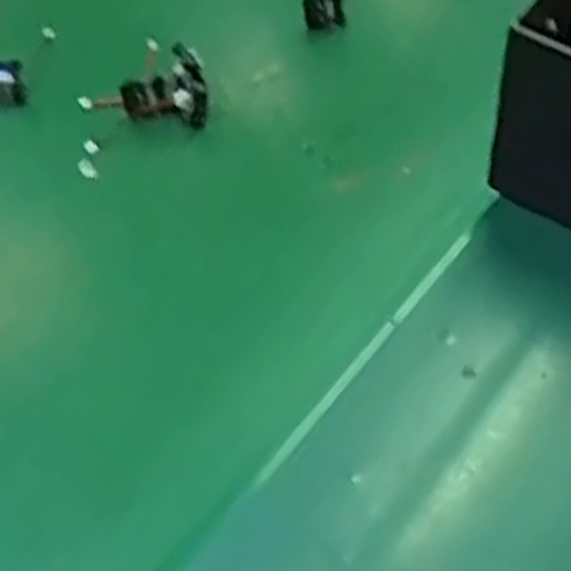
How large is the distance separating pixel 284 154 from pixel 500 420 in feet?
0.676

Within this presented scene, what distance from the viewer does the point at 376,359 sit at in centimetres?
42.9

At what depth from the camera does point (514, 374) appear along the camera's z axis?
0.411 metres

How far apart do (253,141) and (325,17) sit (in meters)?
0.108

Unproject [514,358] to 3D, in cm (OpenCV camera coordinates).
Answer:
(9.1, 2.9, 41.4)

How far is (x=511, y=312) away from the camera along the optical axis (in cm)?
43.6

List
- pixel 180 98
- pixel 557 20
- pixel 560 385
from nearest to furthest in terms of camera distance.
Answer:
pixel 560 385 < pixel 557 20 < pixel 180 98

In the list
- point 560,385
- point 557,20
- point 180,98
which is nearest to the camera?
point 560,385

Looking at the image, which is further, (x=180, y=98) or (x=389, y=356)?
(x=180, y=98)

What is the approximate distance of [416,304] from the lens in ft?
1.447

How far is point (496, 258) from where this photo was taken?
1.520 ft

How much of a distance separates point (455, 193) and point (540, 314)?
0.085 meters

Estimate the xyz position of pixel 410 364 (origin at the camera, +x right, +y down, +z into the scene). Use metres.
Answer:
(0.051, 0.032, 0.423)

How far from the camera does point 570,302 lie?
44.1cm

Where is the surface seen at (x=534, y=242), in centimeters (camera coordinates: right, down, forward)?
(11.1, -1.9, 46.5)

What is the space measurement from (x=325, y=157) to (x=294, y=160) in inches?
0.74

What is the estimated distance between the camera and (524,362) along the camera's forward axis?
0.414 m

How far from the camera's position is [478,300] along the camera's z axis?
1.462 feet

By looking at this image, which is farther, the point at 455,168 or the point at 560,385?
the point at 455,168

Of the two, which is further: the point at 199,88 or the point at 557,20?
the point at 199,88

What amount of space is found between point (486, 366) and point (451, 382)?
0.016 metres

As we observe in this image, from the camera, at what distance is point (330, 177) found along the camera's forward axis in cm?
53.7

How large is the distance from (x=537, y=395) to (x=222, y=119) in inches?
9.61
